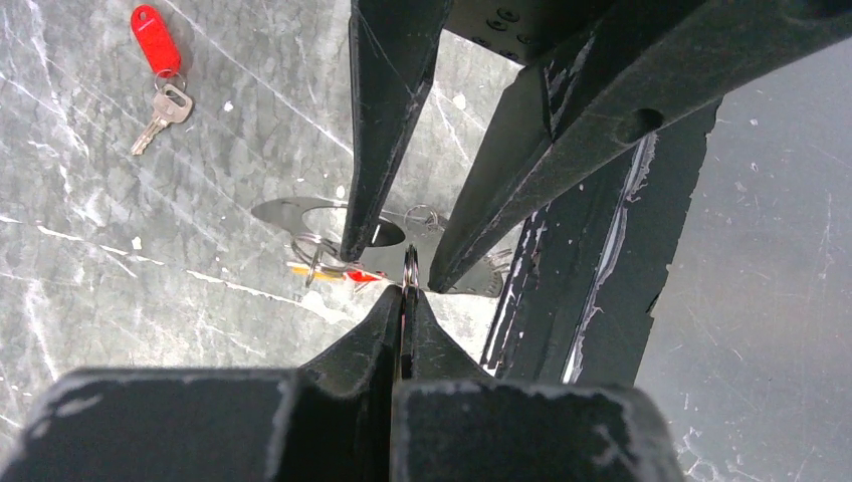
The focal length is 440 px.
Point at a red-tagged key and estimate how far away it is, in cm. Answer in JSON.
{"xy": [158, 45], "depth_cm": 28.1}
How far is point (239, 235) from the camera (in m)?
0.300
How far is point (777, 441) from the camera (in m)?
0.347
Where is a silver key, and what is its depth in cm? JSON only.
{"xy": [170, 112], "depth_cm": 29.0}
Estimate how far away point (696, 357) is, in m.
0.335
